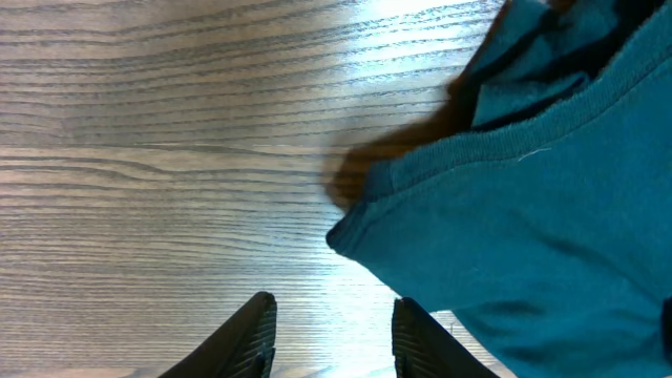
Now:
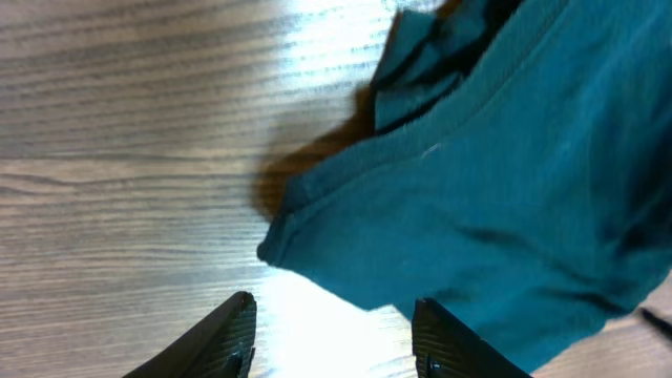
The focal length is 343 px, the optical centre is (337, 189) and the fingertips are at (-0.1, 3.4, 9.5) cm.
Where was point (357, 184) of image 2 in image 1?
[443, 178]
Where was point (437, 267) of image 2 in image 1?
[510, 276]
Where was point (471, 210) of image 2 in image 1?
[559, 220]
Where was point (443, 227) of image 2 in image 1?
[525, 235]
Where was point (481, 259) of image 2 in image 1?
[560, 273]
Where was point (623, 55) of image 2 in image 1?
out of view
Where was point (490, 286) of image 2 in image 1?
[565, 301]
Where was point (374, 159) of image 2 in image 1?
[466, 154]
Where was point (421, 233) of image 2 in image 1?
[500, 239]
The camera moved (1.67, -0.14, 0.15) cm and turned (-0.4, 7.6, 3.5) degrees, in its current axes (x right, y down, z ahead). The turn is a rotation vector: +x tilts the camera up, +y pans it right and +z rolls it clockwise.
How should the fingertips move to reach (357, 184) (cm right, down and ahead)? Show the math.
Same point in image 1: (443, 178)
Lens distortion: small
Without the rotation = (443, 178) rotated by (0.4, -7.6, -3.5) degrees = (394, 171)
Parallax in x = 394 - 357 = 37 px
Pixels from centre = 394 - 337 = 57 px
Depth = (focal length * move right - pixels from centre * move ahead) / parallax = (343 * 1.67 - 57 * 0.15) / 37 = (572.81 - 8.55) / 37 = 564.26 / 37 = 15.3 cm
Right of the camera = (x - centre x) * depth / focal length = (357 - 337) * 15.3 / 343 = 0.9 cm
Down from the camera = (y - centre y) * depth / focal length = (184 - 189) * 15.3 / 343 = -0.2 cm
From the fingertips = (right, down, depth) - fingertips = (0.9, -0.2, 15.3) - (-0.1, 3.4, 9.5) = (1.0, -3.6, 5.8) cm
If I closed now, would that point be between the fingertips? no
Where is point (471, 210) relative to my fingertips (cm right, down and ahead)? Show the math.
Same point in image 1: (559, 220)
Lens distortion: small
Without the rotation = (559, 220) rotated by (0.4, -7.6, -3.5) degrees = (500, 204)
Parallax in x = 500 - 471 = 29 px
Pixels from centre = 500 - 337 = 163 px
Depth = (focal length * move right - pixels from centre * move ahead) / parallax = (343 * 1.67 - 163 * 0.15) / 29 = (572.81 - 24.45) / 29 = 548.36 / 29 = 18.9 cm
Right of the camera = (x - centre x) * depth / focal length = (471 - 337) * 18.9 / 343 = 7.4 cm
Down from the camera = (y - centre y) * depth / focal length = (210 - 189) * 18.9 / 343 = 1.2 cm
From the fingertips = (right, down, depth) - fingertips = (7.4, 1.2, 18.9) - (-0.1, 3.4, 9.5) = (7.5, -2.2, 9.4) cm
If I closed now, would that point be between the fingertips? no
